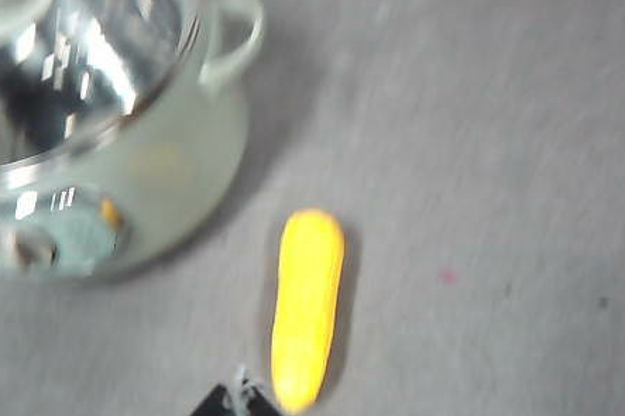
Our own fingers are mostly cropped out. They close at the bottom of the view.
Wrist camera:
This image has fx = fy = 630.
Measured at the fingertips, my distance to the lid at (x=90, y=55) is 406 millimeters.
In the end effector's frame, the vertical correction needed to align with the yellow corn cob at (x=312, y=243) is 56 millimeters down.
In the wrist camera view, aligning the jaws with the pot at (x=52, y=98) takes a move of 144 millimeters left and 23 millimeters up.
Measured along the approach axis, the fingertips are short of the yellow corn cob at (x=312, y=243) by 273 millimeters.
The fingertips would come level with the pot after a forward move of 392 millimeters.
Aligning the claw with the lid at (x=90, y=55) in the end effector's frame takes 111 millimeters left and 54 millimeters up.
